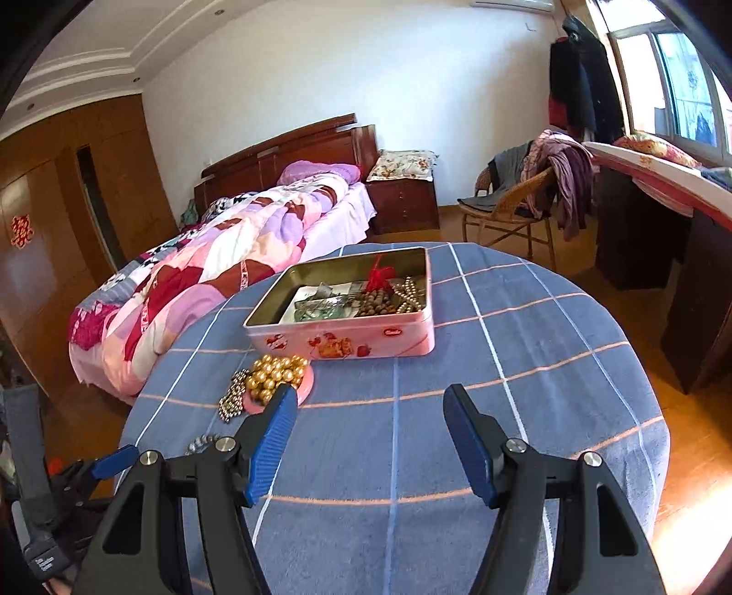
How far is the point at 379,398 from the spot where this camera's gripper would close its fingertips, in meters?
0.106

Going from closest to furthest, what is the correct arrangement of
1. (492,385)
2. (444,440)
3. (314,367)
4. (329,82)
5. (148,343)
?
(444,440)
(492,385)
(314,367)
(148,343)
(329,82)

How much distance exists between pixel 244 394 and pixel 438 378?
186mm

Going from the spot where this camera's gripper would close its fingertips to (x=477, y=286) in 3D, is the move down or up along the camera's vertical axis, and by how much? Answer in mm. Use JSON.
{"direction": "up", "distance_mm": 71}

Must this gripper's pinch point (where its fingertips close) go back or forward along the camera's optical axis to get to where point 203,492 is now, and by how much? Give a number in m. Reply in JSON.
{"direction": "back", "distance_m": 0.078}

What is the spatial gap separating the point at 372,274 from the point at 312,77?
2593mm

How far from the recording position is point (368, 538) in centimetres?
13.3

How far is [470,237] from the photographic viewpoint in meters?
1.675

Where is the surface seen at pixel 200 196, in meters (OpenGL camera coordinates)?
(-1.820, 1.288, -2.445)

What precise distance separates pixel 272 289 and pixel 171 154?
3.607 meters

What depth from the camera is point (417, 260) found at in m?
0.360

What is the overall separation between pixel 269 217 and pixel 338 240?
49.4 centimetres

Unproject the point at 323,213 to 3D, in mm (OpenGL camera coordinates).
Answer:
(-240, 536, -1411)

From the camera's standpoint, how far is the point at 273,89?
6.220 ft

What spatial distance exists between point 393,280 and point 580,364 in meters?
0.257

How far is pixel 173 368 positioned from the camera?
312 millimetres

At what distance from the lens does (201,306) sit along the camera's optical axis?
61.5 centimetres

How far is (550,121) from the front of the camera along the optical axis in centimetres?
145.5

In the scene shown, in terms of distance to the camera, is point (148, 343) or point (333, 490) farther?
point (148, 343)

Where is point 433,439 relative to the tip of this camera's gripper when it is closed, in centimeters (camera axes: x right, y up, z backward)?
(4.5, -5.3, -5.6)

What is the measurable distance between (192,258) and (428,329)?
971 mm

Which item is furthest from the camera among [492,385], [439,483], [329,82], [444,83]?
[329,82]

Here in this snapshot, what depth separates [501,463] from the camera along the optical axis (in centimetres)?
6.6

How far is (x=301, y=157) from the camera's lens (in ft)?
6.900

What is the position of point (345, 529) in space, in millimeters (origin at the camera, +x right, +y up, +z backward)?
(-15, -136, -140)

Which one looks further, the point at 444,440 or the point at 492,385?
the point at 492,385

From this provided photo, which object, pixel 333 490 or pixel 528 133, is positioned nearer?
pixel 333 490
